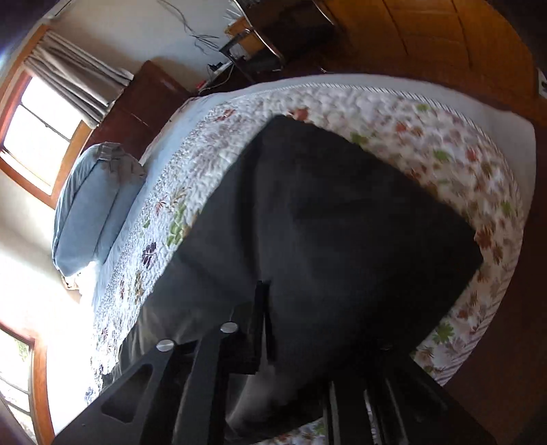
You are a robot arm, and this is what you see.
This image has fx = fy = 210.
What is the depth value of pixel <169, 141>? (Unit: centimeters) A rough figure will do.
86 cm
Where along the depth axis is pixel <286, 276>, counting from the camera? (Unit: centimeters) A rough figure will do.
12 cm
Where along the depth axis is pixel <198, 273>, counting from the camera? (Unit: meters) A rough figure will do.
0.18 m
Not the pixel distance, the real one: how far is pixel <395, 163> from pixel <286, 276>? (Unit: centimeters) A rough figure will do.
12 cm
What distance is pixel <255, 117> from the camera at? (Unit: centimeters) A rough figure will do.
33 cm
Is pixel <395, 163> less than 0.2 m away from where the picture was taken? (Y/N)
Y
